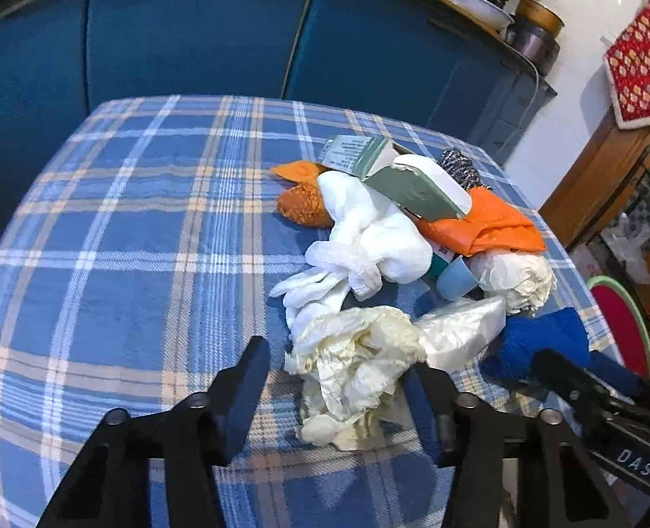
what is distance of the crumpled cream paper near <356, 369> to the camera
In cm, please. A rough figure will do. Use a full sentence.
From the viewpoint of this photo, the crumpled cream paper near <356, 369> is 9 centimetres away.
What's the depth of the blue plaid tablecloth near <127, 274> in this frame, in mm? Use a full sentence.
Relative to the camera, the blue plaid tablecloth near <127, 274> sits at a depth of 135 millimetres.
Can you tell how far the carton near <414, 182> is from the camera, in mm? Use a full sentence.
In this image, the depth of the carton near <414, 182> is roughly 135 millimetres.
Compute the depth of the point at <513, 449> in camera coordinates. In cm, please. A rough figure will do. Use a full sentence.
The z-distance from the camera to the point at <513, 449> is 6 centimetres.
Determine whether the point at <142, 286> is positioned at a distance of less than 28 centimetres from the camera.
yes
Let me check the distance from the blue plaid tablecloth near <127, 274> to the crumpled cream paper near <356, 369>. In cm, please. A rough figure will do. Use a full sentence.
A string stretched from the blue plaid tablecloth near <127, 274> to the crumpled cream paper near <356, 369> would measure 13 centimetres.
